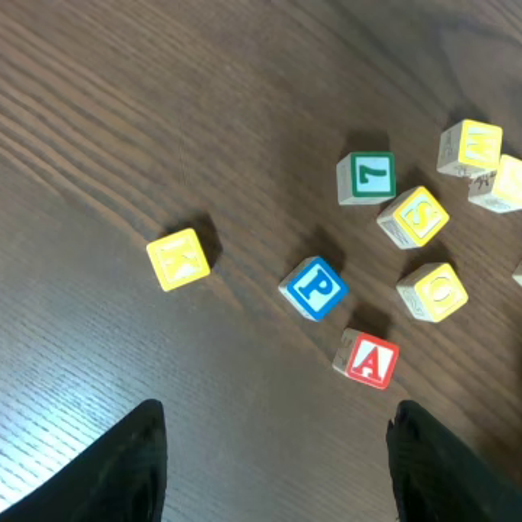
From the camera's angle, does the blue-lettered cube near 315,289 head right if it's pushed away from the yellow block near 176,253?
yes
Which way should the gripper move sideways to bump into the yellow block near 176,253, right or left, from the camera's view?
left
